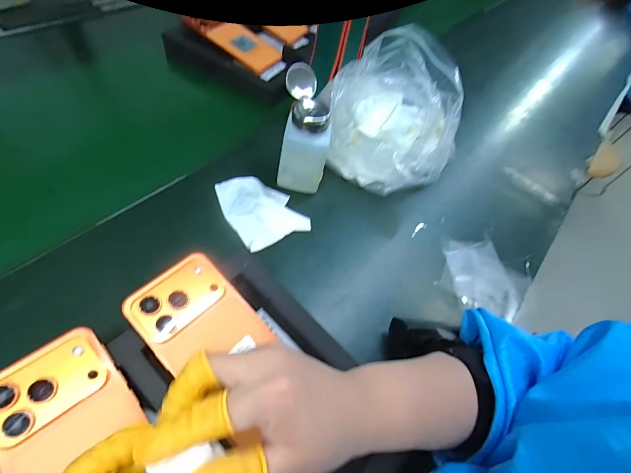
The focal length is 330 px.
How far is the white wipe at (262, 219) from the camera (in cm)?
38.6
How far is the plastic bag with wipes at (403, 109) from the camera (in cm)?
40.0
